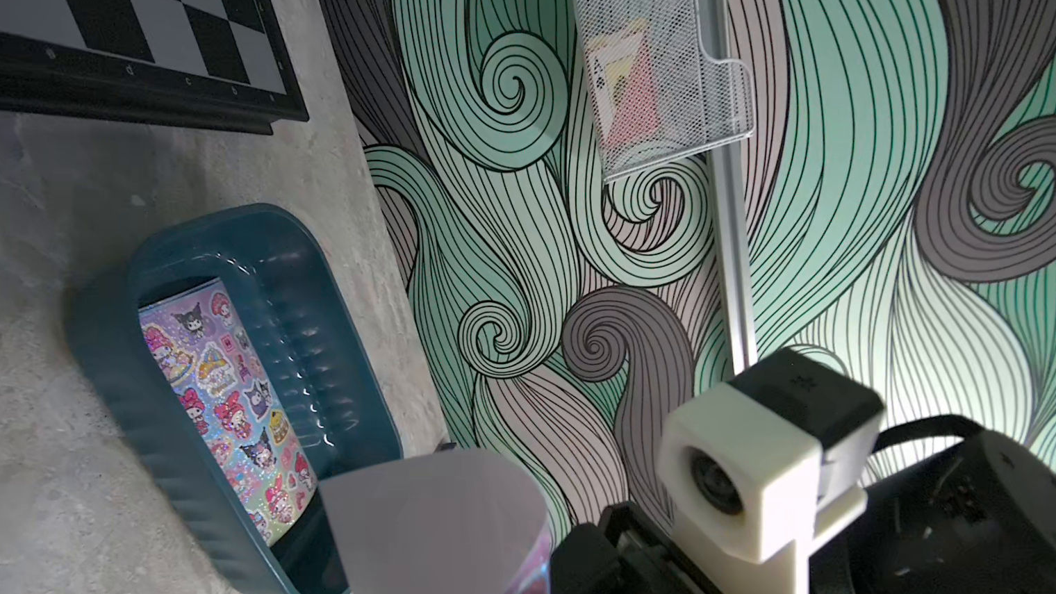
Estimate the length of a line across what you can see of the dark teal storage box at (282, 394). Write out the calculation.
Actual span: about 16.3 cm
Edges: (154, 478), (360, 344)
Span in the image = sqrt((360 - 154)^2 + (478 - 344)^2) = 246 px
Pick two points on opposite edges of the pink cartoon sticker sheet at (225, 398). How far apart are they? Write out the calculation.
Actual span: about 17.2 cm
Edges: (175, 295), (288, 528)
Span in the image = sqrt((288 - 175)^2 + (528 - 295)^2) = 259 px
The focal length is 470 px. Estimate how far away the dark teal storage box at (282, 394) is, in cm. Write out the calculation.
Distance from the camera = focal length * actual span / span in the image = 470 * 16.3 / 246 = 31.1 cm
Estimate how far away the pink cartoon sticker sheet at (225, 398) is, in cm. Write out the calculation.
Distance from the camera = focal length * actual span / span in the image = 470 * 17.2 / 259 = 31.2 cm
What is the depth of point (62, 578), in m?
0.231
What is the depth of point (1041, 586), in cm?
14.1
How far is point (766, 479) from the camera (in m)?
0.113
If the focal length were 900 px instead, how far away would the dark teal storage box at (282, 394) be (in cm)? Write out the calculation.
Distance from the camera = focal length * actual span / span in the image = 900 * 16.3 / 246 = 59.6 cm
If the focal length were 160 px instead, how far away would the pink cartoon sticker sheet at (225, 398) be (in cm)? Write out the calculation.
Distance from the camera = focal length * actual span / span in the image = 160 * 17.2 / 259 = 10.6 cm
